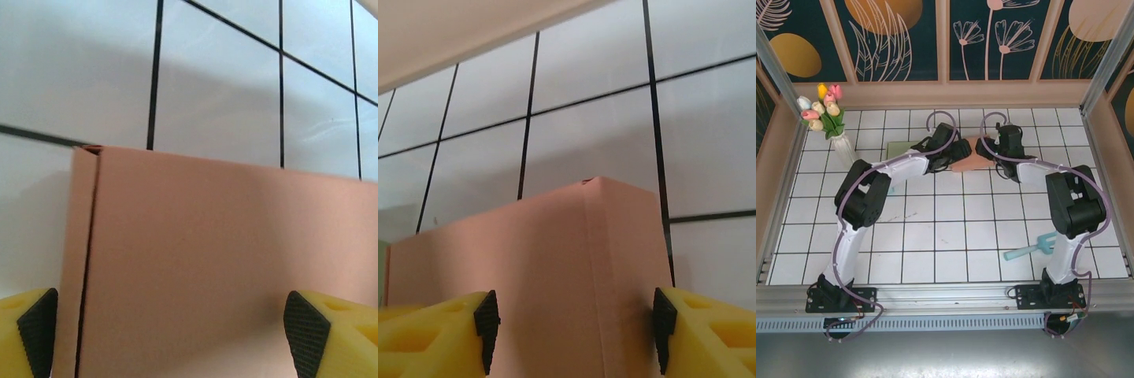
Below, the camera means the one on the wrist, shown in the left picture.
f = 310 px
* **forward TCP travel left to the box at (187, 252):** 5 mm
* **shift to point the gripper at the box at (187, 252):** right: 4 mm, up: 15 mm
